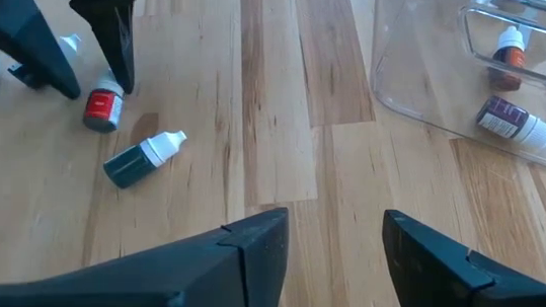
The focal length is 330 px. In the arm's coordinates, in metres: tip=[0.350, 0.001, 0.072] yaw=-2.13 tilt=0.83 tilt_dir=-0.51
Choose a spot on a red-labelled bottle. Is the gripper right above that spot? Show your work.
Red-labelled bottle: pixel (101, 108)
Where the gripper would land: (336, 265)
Offset right in the picture: about -0.144 m
Offset up in the picture: about 0.093 m
Picture right, in the arm's axes = (cos(yaw), sin(yaw)) = (cos(-2.13), sin(-2.13)) = (-0.531, -0.848)
Picture up, in the arm's axes = (-sin(yaw), cos(yaw)) = (0.848, -0.531)
Move = offset right * picture right + offset up * picture up = -0.144 * (-0.531, -0.848) + 0.093 * (0.848, -0.531) = (0.155, 0.073) m
Target = tip + move = (0.350, 0.001) + (0.155, 0.073) = (0.505, 0.074) m
Length of the move = sqrt(0.155^2 + 0.073^2) = 0.171 m
Lined up (within 0.02 m)? 0.171 >= 0.02, so no
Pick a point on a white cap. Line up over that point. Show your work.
White cap: pixel (165, 146)
Where the gripper would land: (336, 265)
Offset right in the picture: about -0.100 m
Offset up in the picture: about 0.067 m
Picture right, in the arm's axes = (cos(yaw), sin(yaw)) = (cos(-2.13), sin(-2.13)) = (-0.531, -0.848)
Picture up, in the arm's axes = (-sin(yaw), cos(yaw)) = (0.848, -0.531)
Move = offset right * picture right + offset up * picture up = -0.100 * (-0.531, -0.848) + 0.067 * (0.848, -0.531) = (0.110, 0.049) m
Target = tip + move = (0.350, 0.001) + (0.110, 0.049) = (0.460, 0.050) m
Length of the move = sqrt(0.110^2 + 0.049^2) = 0.120 m
Lined up already (within 0.02 m)? 0.120 >= 0.02, so no
